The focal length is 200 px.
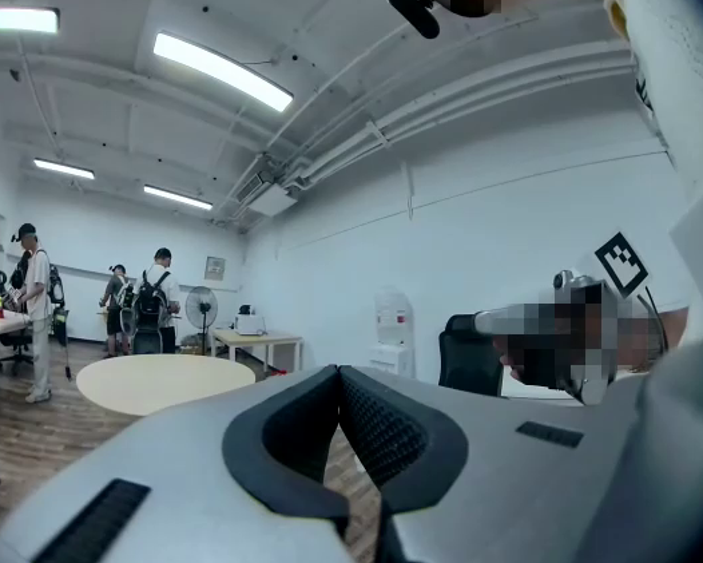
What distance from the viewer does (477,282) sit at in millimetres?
1649

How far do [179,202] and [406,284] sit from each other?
530.2 cm

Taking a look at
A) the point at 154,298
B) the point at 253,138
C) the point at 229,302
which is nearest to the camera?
the point at 154,298

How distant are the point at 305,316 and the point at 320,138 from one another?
2693 mm

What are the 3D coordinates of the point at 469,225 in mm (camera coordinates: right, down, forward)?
(1137, -519, 1749)

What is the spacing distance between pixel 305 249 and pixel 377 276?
5.238ft

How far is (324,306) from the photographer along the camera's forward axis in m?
2.880

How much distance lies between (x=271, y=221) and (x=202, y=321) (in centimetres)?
280.3

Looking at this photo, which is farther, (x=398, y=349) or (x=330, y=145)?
(x=330, y=145)

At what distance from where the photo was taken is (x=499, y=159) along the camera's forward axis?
1571 mm

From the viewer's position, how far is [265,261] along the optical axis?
4.400 meters

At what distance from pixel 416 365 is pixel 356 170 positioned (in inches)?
110.42

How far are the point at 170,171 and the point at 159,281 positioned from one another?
3.055 metres

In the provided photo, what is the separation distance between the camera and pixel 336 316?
270.2cm

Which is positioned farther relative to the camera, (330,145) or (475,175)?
(330,145)

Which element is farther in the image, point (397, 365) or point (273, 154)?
point (273, 154)

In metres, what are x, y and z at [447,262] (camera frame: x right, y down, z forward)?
(0.924, -0.172, 1.859)

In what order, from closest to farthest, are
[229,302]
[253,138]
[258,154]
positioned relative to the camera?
[258,154] → [253,138] → [229,302]

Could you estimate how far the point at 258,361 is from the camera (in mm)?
4052

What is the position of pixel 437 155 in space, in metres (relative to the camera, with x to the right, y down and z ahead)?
(1.037, -1.453, 2.030)

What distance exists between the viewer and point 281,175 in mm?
3071

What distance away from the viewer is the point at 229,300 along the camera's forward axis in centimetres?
510.6

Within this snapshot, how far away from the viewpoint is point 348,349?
8.115 ft
